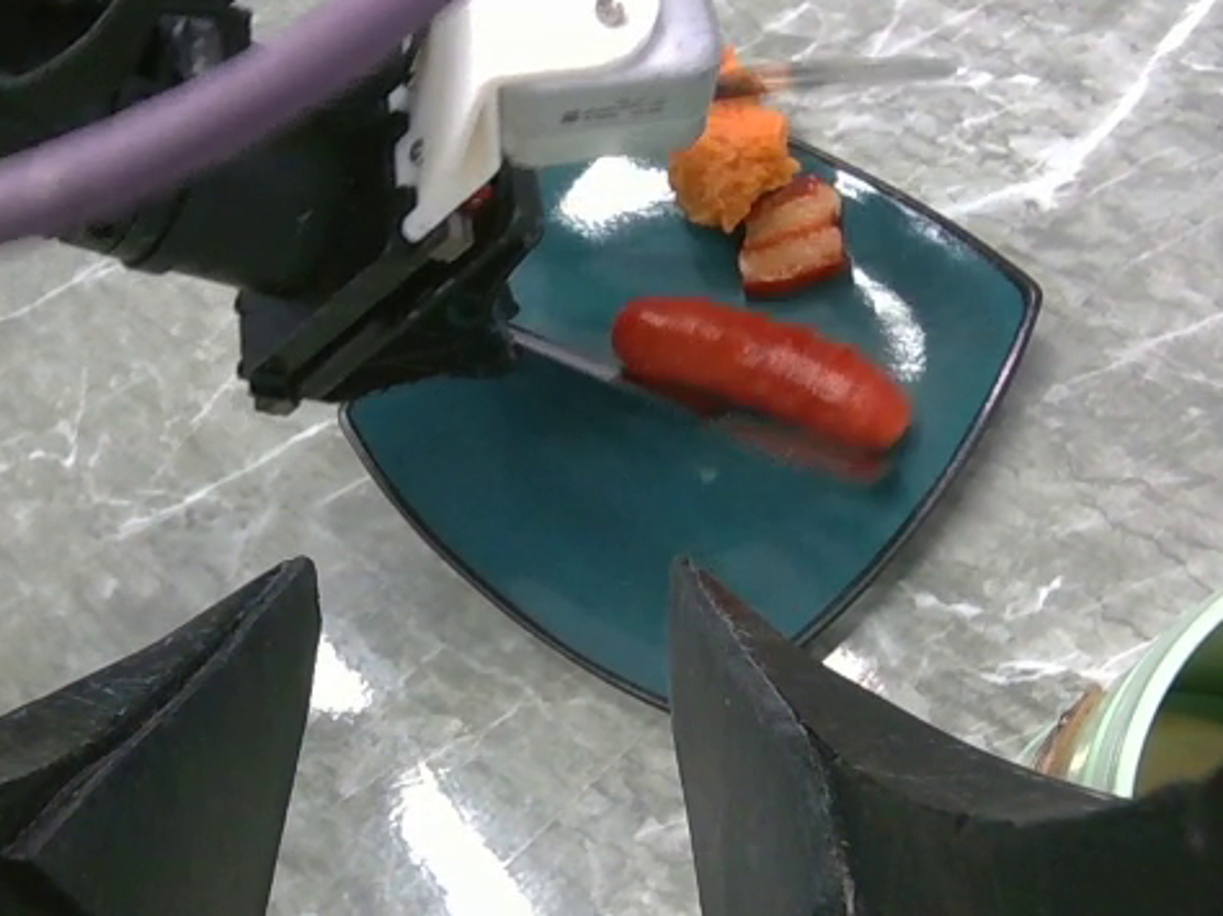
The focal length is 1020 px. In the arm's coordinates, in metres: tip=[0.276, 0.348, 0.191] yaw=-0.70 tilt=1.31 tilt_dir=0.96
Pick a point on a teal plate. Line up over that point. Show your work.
Teal plate: pixel (558, 486)
Where the gripper would land: (692, 756)
Gap right in the image ≈ -0.036 m
Gap up in the image ≈ 0.085 m
Image right, in the arm's axes = (cos(yaw), sin(yaw)) = (cos(-0.70), sin(-0.70)) = (0.765, -0.644)
Image up, in the arm's axes = (-sin(yaw), cos(yaw)) = (0.644, 0.765)
Move = gap right × image right + gap up × image up = -0.036 × (0.765, -0.644) + 0.085 × (0.644, 0.765) = (0.027, 0.088) m
Target = tip + move = (0.276, 0.348) + (0.027, 0.088) = (0.303, 0.436) m
Length of the move = √(0.027² + 0.088²) = 0.092 m
Lined up before the move (within 0.02 m)? 0.092 ≥ 0.02, so no
